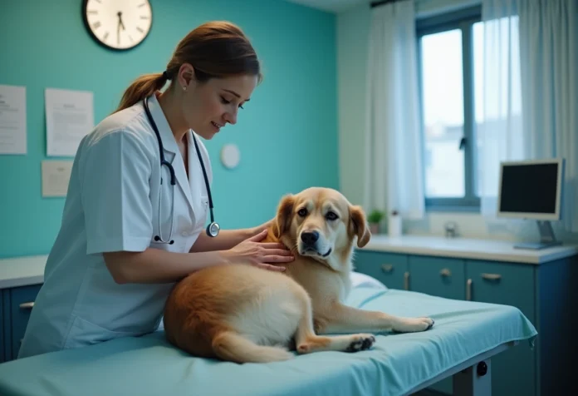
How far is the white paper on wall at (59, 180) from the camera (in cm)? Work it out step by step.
Opposite edges: (57, 159), (57, 197)
True size ~ 20.7 cm
Apparent size = 197 - 159 = 38 px
Focal length ~ 490 px
Depth = focal length * true size / apparent size = 490 * 20.7 / 38 = 266.9 cm
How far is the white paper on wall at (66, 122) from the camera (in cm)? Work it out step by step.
Opposite edges: (69, 89), (69, 156)
True size ~ 37.0 cm
Apparent size = 156 - 89 = 67 px
Depth = focal length * true size / apparent size = 490 * 37.0 / 67 = 270.6 cm
